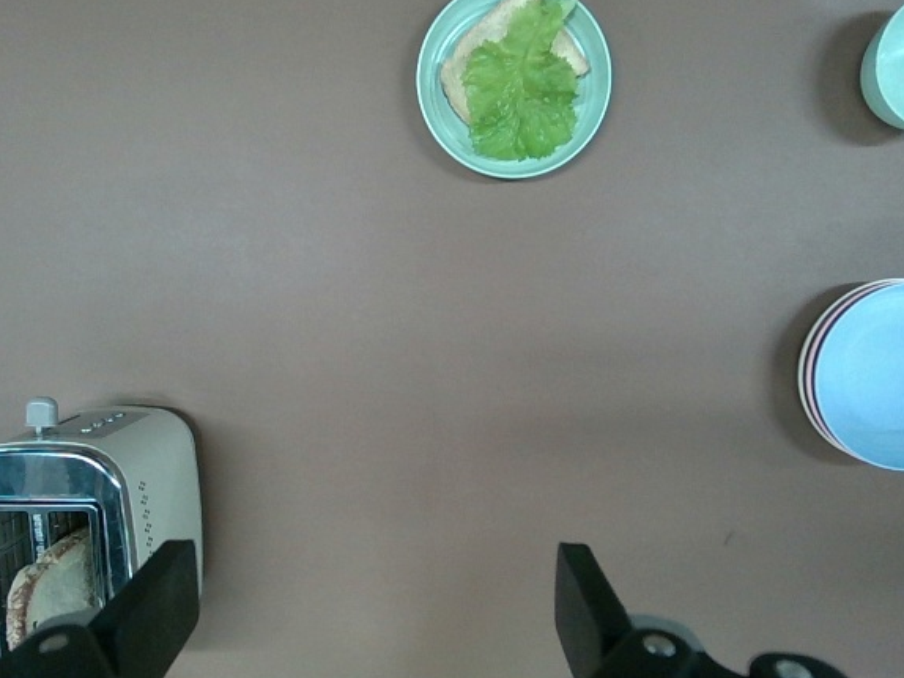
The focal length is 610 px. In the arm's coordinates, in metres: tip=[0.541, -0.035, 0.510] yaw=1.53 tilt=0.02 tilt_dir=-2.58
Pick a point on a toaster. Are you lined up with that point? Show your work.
Toaster: pixel (100, 483)
Spot straight below the gripper: (410, 372)
Gap right in the picture ≈ -0.258 m
Gap up in the picture ≈ -0.070 m
Picture right, in the arm's axes = (cos(yaw), sin(yaw)) = (cos(1.53), sin(1.53)) = (0.041, 0.999)
Picture up, in the arm's axes = (-sin(yaw), cos(yaw)) = (-0.999, 0.041)
Move = gap right * picture right + gap up * picture up = -0.258 * (0.041, 0.999) + (-0.070) * (-0.999, 0.041) = (0.059, -0.261) m
Target = tip + move = (0.541, -0.035) + (0.059, -0.261) = (0.600, -0.296) m
Length of the move = sqrt(0.059^2 + (-0.261)^2) = 0.268 m
Lined up (within 0.02 m)? 0.268 >= 0.02, so no
